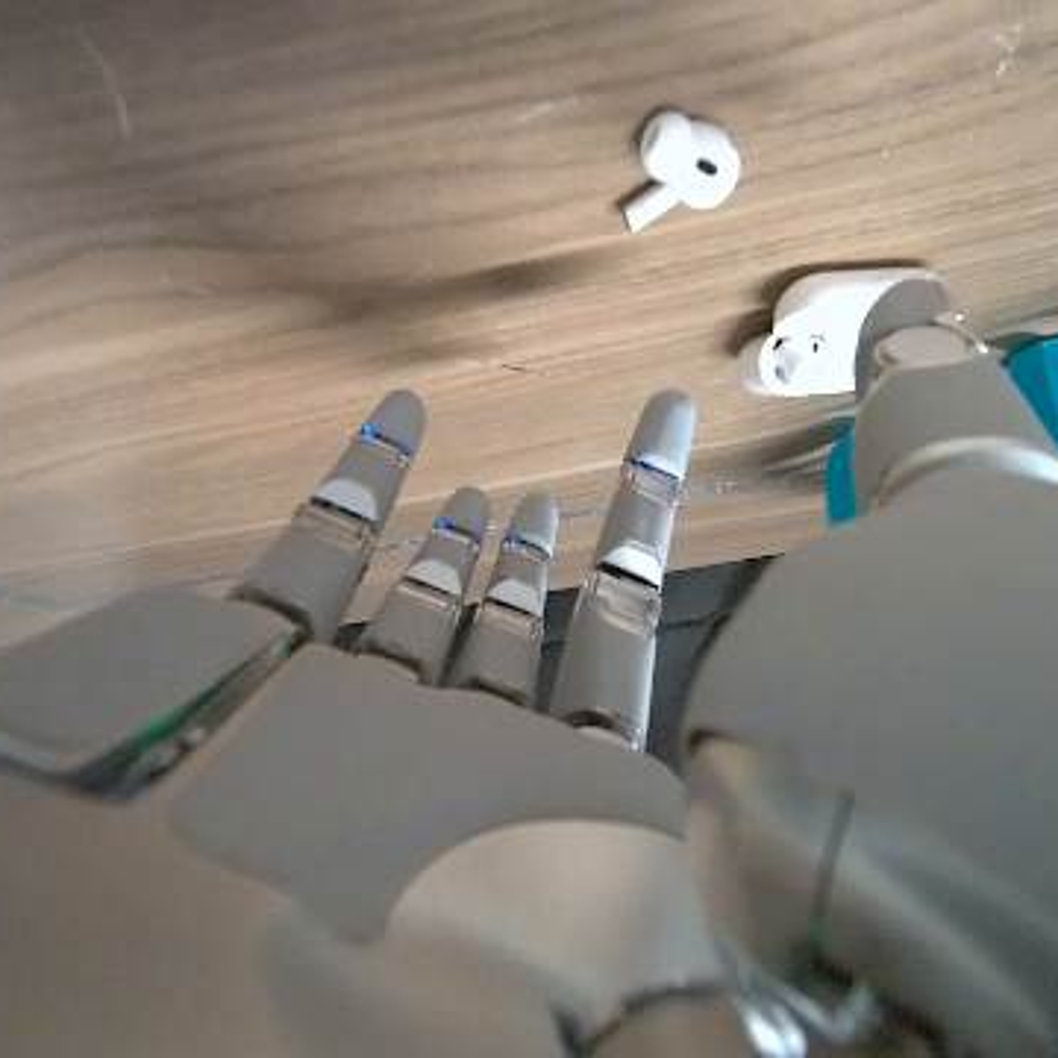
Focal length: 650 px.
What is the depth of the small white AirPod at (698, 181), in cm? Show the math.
Real size ≈ 2.4 cm
Edges: (641, 166), (732, 190)
Size in pixels = sqrt((732 - 641)^2 + (190 - 166)^2) = 94 px
Depth = focal length * real size / size in pixels = 650 * 2.4 / 94 = 16.6 cm
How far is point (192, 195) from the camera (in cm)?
15.3
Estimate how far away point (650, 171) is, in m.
0.159
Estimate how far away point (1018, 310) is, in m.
0.256
